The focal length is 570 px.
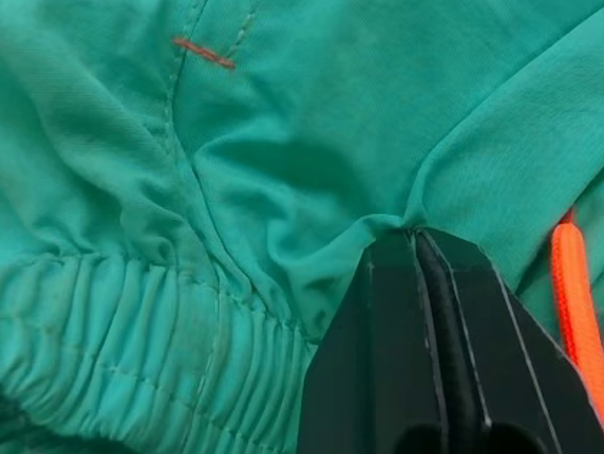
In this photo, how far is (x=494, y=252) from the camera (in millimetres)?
89

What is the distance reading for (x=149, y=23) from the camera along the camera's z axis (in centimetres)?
8.9

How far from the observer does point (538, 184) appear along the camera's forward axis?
3.40 inches

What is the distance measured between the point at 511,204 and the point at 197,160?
5.3cm

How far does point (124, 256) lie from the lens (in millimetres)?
88

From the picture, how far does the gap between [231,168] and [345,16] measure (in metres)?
0.03

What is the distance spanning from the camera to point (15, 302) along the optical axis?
0.253 feet

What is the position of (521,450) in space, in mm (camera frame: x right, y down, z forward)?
(22, 22, 54)

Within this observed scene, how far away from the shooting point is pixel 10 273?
80 millimetres

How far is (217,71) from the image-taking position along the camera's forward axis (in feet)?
0.31

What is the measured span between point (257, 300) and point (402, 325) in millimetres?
33

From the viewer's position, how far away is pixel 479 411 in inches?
2.22

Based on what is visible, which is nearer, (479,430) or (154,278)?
(479,430)

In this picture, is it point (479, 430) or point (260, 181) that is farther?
point (260, 181)

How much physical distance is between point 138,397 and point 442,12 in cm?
7.3

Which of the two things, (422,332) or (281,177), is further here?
(281,177)

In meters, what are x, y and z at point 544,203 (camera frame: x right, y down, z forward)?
(0.038, -0.004, 0.086)

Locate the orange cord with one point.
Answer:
[583,326]
